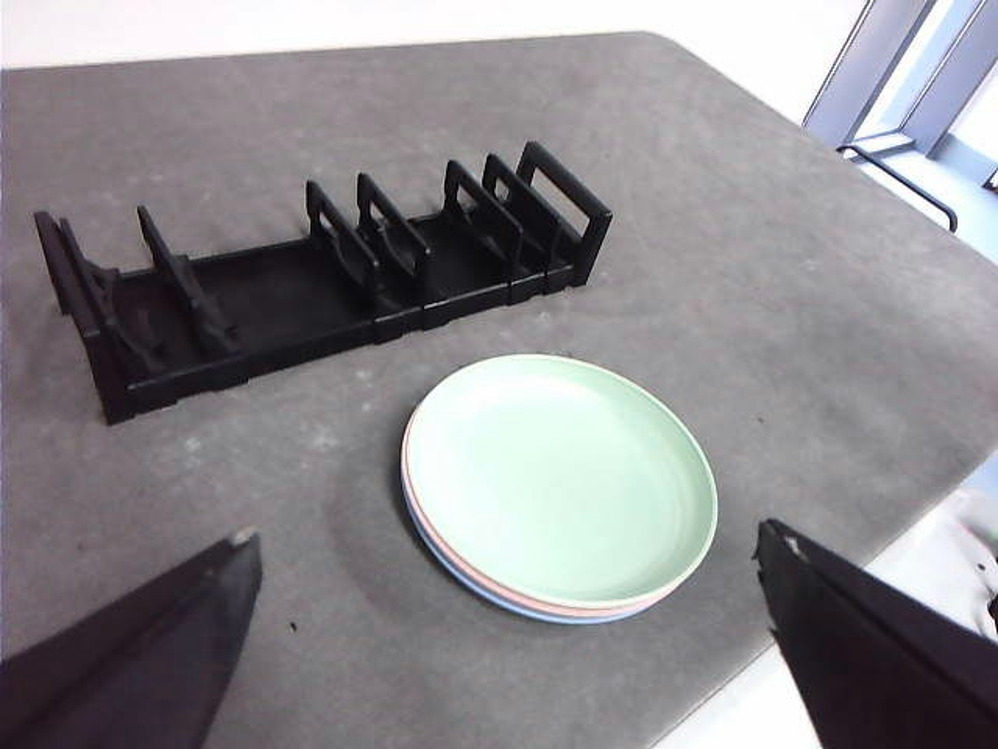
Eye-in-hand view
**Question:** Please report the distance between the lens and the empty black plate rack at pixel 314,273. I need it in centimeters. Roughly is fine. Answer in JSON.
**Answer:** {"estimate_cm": 57}

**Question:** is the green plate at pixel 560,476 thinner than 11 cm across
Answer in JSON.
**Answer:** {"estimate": false}

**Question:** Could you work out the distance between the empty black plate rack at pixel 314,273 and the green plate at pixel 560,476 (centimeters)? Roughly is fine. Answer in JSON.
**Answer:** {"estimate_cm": 26}

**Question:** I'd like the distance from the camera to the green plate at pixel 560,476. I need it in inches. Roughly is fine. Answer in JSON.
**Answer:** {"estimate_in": 19}

